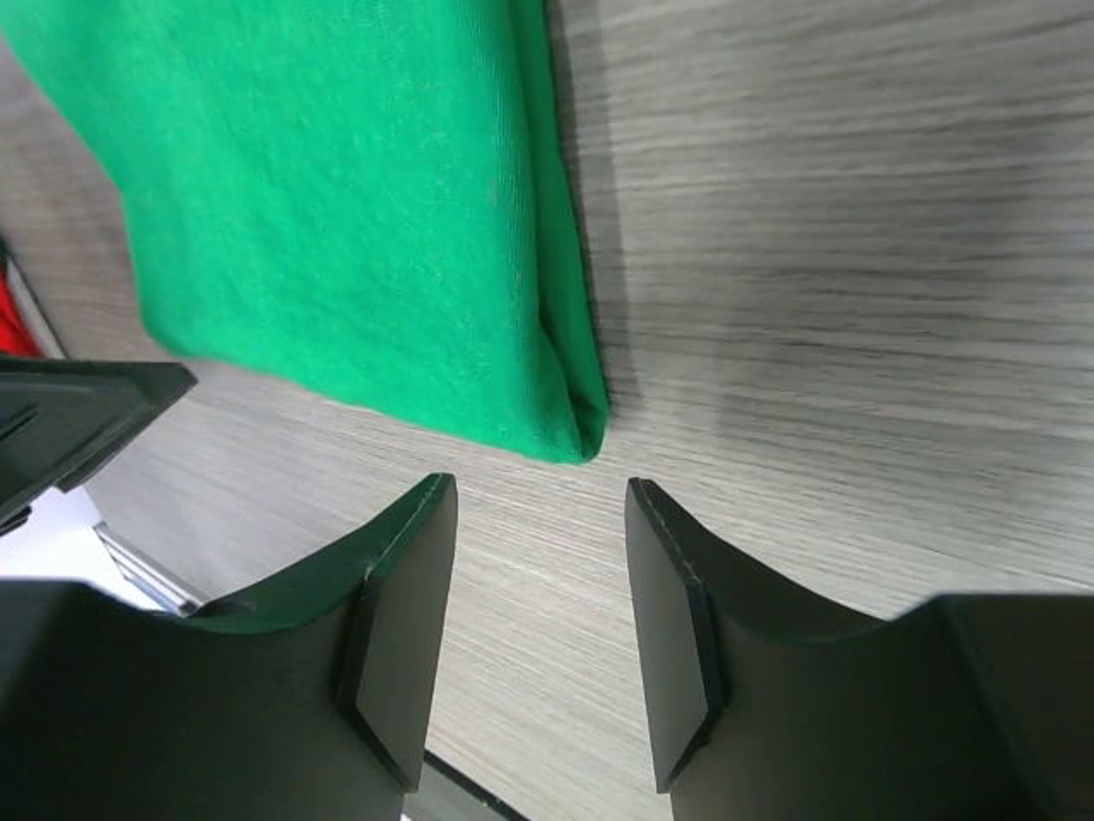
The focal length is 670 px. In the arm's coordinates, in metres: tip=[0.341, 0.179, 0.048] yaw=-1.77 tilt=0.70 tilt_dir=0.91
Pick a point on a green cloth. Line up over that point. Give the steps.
Green cloth: at (335, 170)
Where the gripper would land: (611, 428)
Gap right in the picture ≈ -0.077 m
Gap up in the picture ≈ 0.055 m
Picture right, in the arm's axes = (cos(yaw), sin(yaw)) = (cos(-1.77), sin(-1.77)) = (-0.198, -0.980)
Picture up, in the arm's axes = (-sin(yaw), cos(yaw)) = (0.980, -0.198)
Move = gap right · picture right + gap up · picture up = -0.077 · (-0.198, -0.980) + 0.055 · (0.980, -0.198) = (0.069, 0.065) m
Target = tip + move = (0.341, 0.179) + (0.069, 0.065) = (0.410, 0.244) m
Length of the move = √(0.069² + 0.065²) = 0.095 m
Lined up to begin with (within 0.02 m)? 0.095 ≥ 0.02, so no
